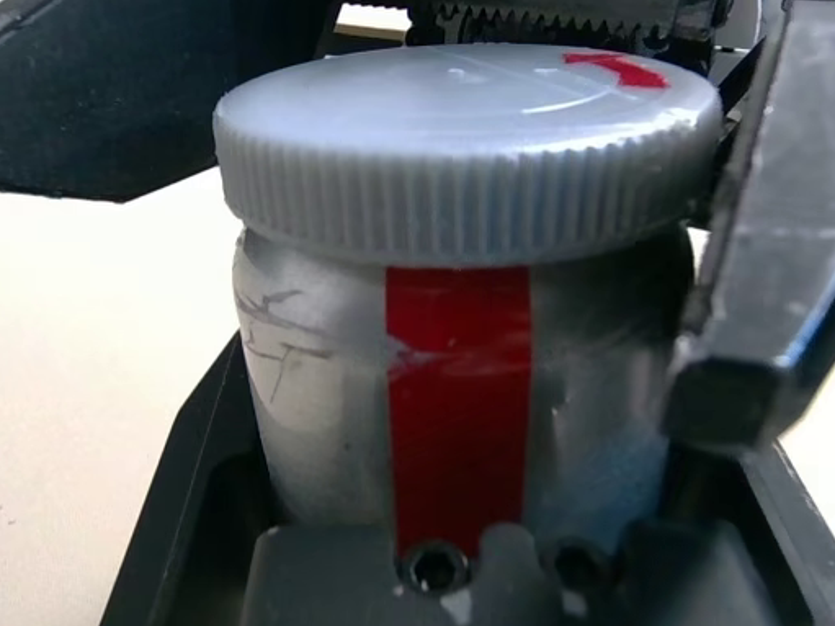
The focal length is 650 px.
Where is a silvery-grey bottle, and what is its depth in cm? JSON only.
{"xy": [463, 267], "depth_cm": 5.9}
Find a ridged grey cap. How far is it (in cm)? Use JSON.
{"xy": [456, 154], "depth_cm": 5.5}
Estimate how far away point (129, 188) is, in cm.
10.4
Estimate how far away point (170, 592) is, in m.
0.062
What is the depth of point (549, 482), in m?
0.069
